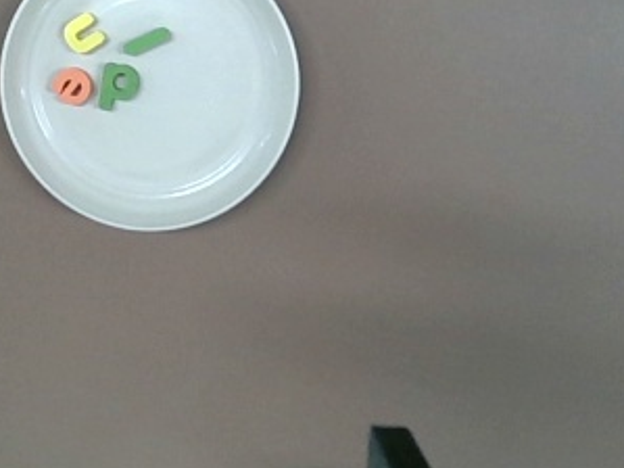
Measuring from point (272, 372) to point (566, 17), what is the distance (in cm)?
32.6

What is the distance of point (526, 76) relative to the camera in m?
0.57

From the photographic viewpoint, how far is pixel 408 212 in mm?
592

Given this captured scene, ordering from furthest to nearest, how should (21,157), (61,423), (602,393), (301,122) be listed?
(602,393)
(61,423)
(301,122)
(21,157)

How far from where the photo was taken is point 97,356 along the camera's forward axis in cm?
59.7

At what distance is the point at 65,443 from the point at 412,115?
35.6 centimetres

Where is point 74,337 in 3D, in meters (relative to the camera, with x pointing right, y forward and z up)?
(-0.176, 0.591, -0.077)

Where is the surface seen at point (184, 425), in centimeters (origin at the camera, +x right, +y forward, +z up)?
(-9.7, 62.1, -14.4)

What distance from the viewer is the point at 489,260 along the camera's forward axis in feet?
2.00

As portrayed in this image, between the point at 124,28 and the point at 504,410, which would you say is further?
the point at 504,410

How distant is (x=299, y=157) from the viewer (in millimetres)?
571

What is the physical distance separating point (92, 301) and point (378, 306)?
20.9cm

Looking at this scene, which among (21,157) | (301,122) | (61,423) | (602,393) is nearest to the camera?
(21,157)

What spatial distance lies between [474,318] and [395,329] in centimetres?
5.8

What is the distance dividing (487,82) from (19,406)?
416 mm

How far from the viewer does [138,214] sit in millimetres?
556

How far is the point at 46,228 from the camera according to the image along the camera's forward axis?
56.5 centimetres

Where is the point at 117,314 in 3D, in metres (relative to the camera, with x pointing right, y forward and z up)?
(-0.143, 0.590, -0.059)

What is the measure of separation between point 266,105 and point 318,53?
0.168 ft

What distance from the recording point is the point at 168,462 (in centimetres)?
62.8

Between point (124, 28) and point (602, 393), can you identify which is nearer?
point (124, 28)

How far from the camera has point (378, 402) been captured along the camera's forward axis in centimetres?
63.2
